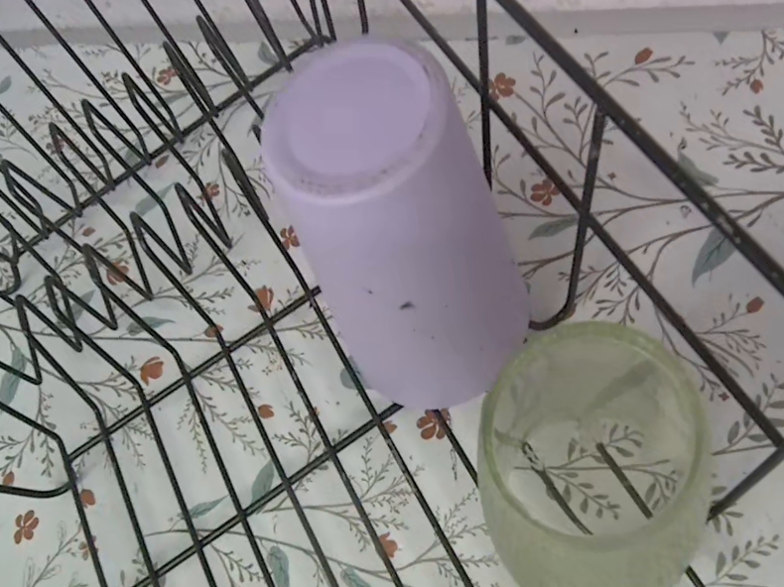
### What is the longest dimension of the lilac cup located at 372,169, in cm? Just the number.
14.0

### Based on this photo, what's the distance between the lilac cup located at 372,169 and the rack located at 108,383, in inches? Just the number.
10.4

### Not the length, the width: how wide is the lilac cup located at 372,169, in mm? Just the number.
63

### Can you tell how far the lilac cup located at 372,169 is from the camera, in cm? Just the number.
19.1

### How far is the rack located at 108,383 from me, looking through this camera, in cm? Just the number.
38.9

